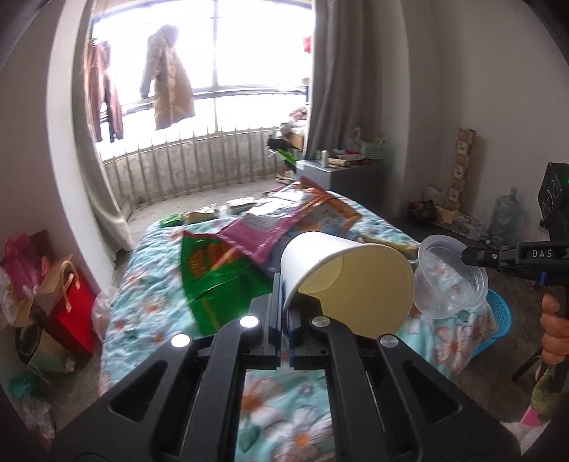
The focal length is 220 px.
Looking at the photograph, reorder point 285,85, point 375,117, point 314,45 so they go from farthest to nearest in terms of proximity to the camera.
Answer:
1. point 285,85
2. point 375,117
3. point 314,45

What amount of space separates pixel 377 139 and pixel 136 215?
226.9 centimetres

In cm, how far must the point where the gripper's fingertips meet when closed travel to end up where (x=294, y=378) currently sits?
14.1

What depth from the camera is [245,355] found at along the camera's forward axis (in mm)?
66

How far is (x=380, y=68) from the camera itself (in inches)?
49.93

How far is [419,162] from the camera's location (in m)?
1.477

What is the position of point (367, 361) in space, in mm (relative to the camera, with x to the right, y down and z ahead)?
(29, 48, 63)

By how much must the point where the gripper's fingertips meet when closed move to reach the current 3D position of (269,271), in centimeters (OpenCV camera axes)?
(-1.9, 1.9, 12.4)

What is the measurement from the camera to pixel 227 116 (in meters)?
2.073

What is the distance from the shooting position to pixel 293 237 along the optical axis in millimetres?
280

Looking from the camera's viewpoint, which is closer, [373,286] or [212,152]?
[373,286]

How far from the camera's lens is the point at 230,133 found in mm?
2165

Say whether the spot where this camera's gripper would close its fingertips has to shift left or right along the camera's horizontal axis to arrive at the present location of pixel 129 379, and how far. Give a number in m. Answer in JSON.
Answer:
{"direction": "left", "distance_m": 0.048}

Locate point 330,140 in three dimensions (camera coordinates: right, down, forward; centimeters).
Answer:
(33.3, -64.6, 153.4)

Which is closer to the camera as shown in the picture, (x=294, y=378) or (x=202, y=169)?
(x=294, y=378)

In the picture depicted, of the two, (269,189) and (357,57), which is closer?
(357,57)

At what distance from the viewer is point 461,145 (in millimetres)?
1209

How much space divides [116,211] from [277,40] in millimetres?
2514

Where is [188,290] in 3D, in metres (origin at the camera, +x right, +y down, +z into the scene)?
(-0.132, 0.086, 0.264)

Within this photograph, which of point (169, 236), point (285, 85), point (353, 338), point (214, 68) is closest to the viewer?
point (353, 338)

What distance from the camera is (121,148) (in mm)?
1652

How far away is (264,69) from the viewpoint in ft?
6.743

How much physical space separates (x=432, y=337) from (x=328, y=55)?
1.582 meters

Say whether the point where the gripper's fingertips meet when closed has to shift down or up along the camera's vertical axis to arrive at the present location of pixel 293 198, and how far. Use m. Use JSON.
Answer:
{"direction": "up", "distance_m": 0.080}

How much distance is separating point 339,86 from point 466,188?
1339 millimetres

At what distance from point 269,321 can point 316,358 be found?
0.024 meters

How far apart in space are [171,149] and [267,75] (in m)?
1.377
